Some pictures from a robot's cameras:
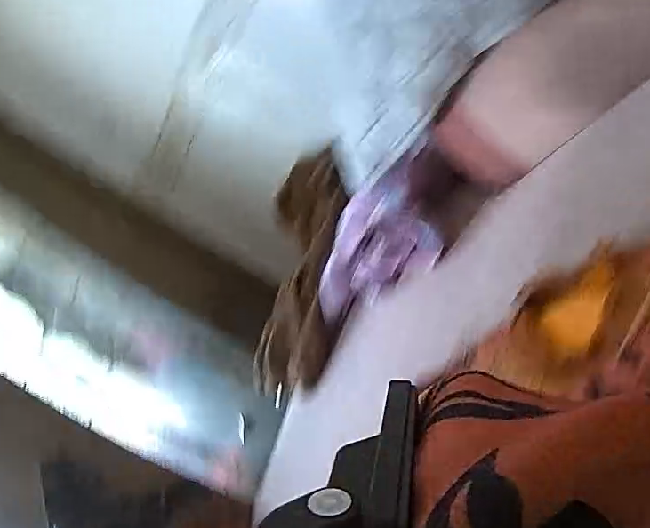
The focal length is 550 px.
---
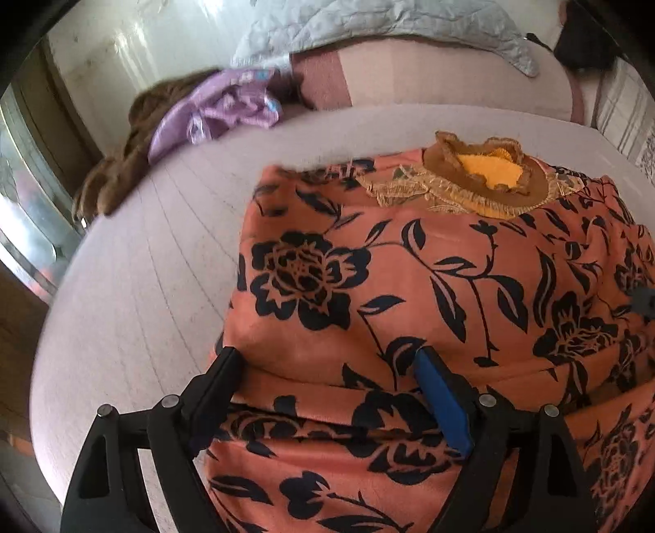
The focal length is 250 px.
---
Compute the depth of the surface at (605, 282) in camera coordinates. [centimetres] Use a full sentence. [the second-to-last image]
The distance between the lens and the surface at (605, 282) is 37.2 centimetres.

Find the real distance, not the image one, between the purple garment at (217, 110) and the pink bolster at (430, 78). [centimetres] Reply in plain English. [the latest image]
Straight-line distance, the purple garment at (217, 110) to the pink bolster at (430, 78): 40.7 centimetres.

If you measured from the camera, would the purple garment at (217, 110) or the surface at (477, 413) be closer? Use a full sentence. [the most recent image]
Between the purple garment at (217, 110) and the surface at (477, 413), the lens is nearest to the surface at (477, 413).

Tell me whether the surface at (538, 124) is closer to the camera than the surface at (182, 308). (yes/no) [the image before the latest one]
yes

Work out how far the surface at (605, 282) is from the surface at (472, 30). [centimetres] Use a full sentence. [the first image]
The segment joining the surface at (605, 282) and the surface at (472, 30) has a length of 33.3 centimetres.

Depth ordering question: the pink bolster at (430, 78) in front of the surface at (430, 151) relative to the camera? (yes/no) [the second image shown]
no

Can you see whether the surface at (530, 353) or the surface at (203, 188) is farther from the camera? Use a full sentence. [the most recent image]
Seen from the camera, of the surface at (530, 353) and the surface at (203, 188) the further one is the surface at (203, 188).

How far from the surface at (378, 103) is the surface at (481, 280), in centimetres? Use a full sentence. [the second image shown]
distance from the surface at (481, 280) to the surface at (378, 103) is roughly 44.8 centimetres

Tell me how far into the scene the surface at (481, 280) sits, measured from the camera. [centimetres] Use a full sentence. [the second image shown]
In camera coordinates, the surface at (481, 280) has a depth of 12.4 centimetres.

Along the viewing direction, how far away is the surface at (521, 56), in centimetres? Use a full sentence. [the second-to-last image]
The surface at (521, 56) has a depth from the camera of 58.5 centimetres.

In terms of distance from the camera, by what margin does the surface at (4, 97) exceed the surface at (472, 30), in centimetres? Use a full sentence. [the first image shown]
Along the optical axis, the surface at (4, 97) is offset behind the surface at (472, 30) by 84.8 centimetres.

